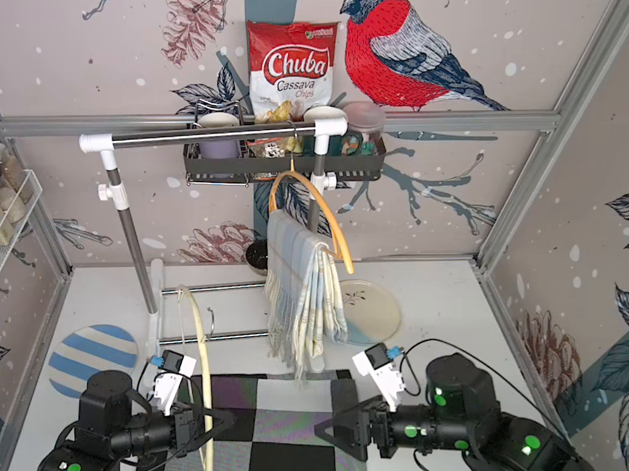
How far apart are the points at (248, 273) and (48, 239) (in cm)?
53.8
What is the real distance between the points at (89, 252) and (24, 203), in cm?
35.9
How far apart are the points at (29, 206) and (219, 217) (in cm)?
46.6
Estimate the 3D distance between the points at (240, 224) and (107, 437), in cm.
76.7
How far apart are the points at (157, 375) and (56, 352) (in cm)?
52.2
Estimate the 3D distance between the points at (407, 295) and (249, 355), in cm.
45.7
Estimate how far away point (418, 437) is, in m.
0.57
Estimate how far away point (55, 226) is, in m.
1.18
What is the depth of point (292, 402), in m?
0.95
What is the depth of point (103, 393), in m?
0.55
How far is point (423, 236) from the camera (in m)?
1.26
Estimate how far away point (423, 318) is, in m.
1.12
